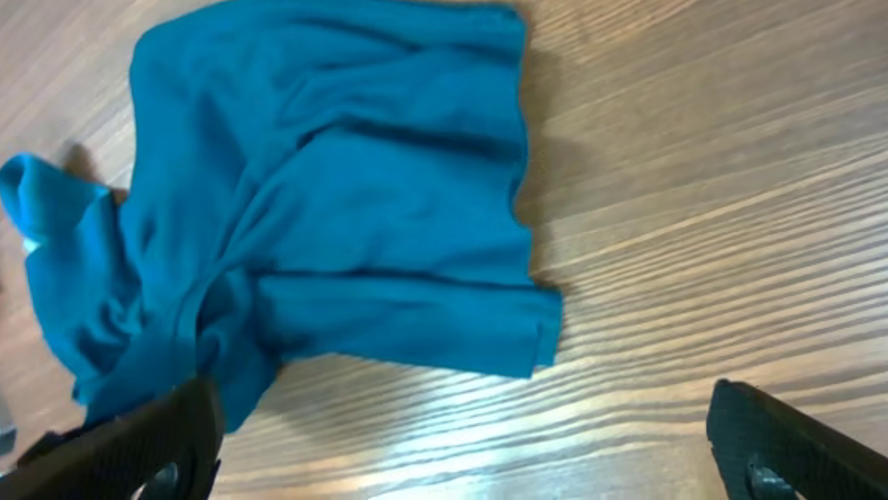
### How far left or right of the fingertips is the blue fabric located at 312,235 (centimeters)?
13.0 centimeters to the left.

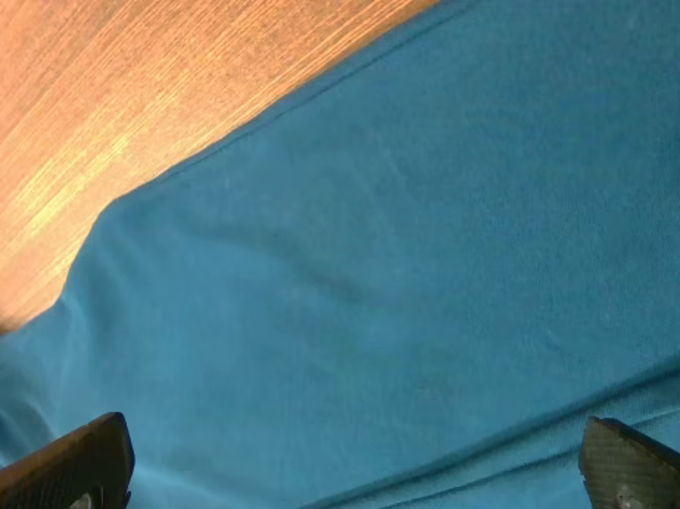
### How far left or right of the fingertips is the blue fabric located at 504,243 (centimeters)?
6.6 centimeters to the right.

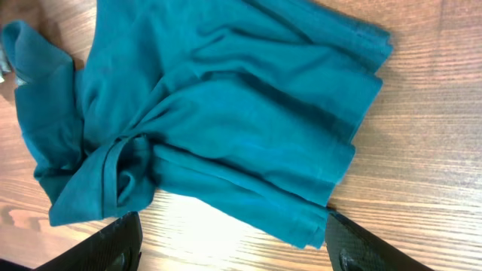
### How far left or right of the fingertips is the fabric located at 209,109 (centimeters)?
3.5 centimeters to the left.

